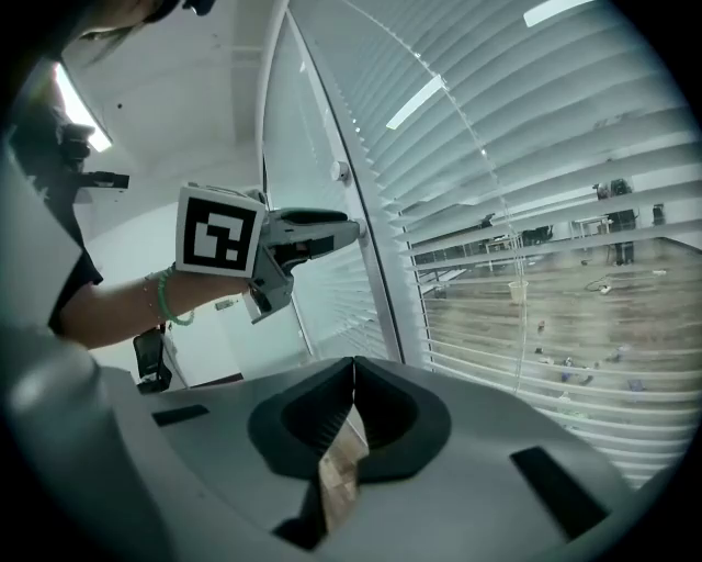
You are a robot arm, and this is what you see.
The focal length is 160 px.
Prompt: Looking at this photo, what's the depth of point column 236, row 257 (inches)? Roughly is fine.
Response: I'd estimate 4 inches.

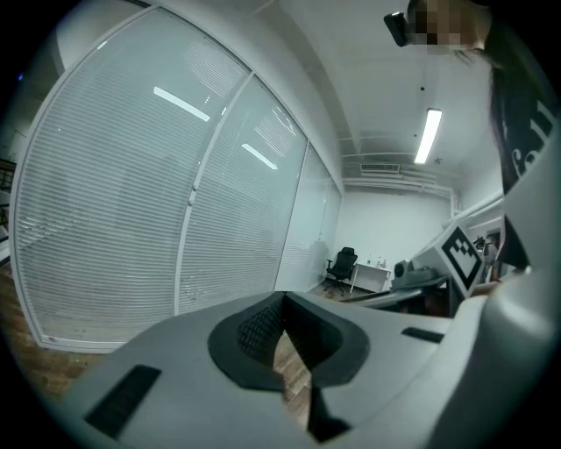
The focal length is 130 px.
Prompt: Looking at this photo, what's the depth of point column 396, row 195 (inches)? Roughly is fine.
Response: I'd estimate 116 inches.

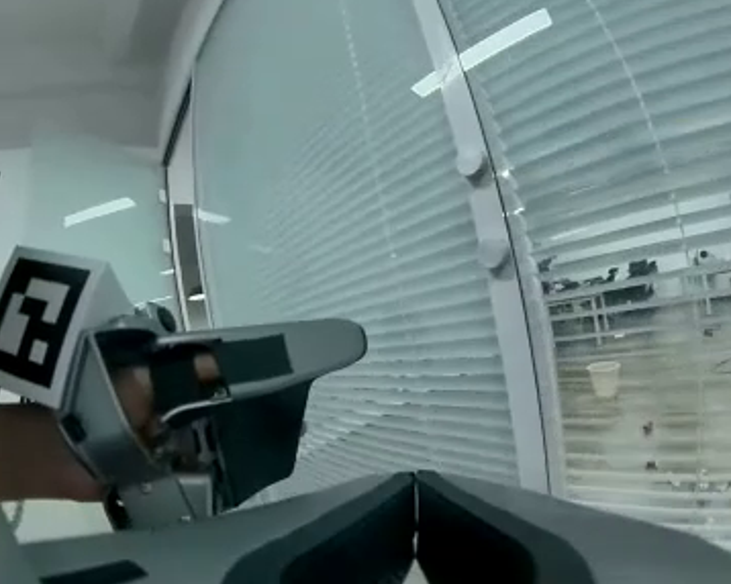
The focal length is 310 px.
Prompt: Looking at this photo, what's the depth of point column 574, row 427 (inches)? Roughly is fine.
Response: I'd estimate 10 inches.

